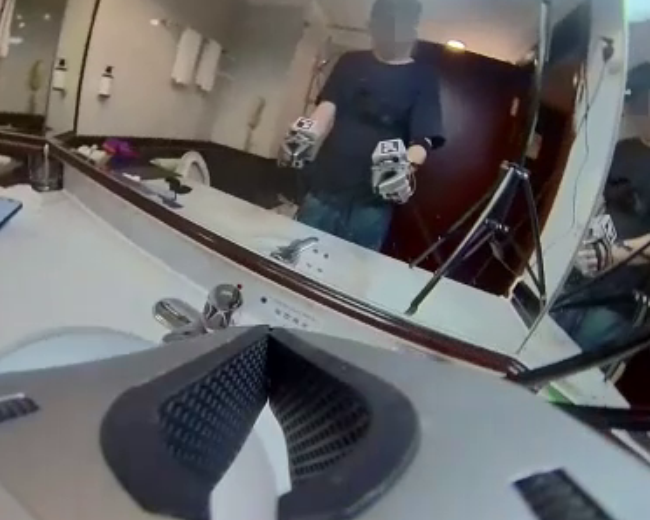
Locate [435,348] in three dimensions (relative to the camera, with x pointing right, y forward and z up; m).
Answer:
(0.169, 0.409, -0.137)

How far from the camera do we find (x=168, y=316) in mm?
414

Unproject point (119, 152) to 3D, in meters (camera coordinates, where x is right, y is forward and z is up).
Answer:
(-1.087, 1.052, 0.526)

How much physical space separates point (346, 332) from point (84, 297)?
0.45 metres

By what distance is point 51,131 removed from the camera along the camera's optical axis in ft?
2.50

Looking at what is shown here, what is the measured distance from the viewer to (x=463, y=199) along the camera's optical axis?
5.320 ft

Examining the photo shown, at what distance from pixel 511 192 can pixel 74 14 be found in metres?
1.83

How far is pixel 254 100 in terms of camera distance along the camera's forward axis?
1689 millimetres

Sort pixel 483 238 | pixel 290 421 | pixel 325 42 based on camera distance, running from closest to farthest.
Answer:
pixel 290 421 < pixel 483 238 < pixel 325 42

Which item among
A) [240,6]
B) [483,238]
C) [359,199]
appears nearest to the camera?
[483,238]

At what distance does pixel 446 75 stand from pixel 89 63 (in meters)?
2.09

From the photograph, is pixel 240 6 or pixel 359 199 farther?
pixel 240 6

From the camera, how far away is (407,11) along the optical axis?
71.0 cm

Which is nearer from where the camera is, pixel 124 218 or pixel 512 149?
pixel 124 218

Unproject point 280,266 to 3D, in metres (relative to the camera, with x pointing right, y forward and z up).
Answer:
(-0.073, 0.441, -0.011)

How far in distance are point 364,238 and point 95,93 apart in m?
1.54

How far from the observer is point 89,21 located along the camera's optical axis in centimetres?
59.9

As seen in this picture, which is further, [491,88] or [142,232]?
[491,88]

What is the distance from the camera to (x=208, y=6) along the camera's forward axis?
1.13 meters

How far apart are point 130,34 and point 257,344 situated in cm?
171.0

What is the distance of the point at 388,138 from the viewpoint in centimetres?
93.6

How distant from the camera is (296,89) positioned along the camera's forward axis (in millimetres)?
1774

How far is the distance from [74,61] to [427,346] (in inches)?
67.17
